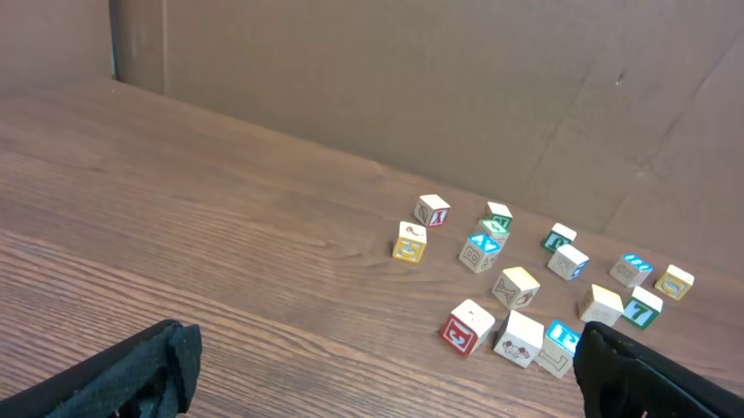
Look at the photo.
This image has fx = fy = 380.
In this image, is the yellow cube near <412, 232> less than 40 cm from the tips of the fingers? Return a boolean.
true
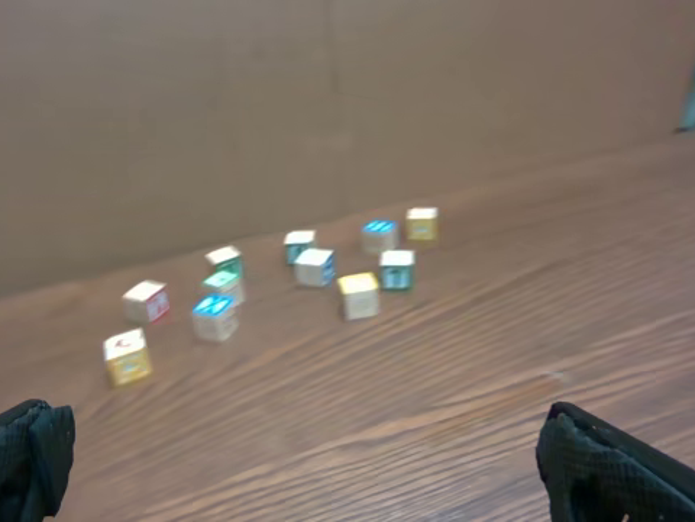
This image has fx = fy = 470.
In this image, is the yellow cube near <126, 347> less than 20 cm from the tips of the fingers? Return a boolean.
false
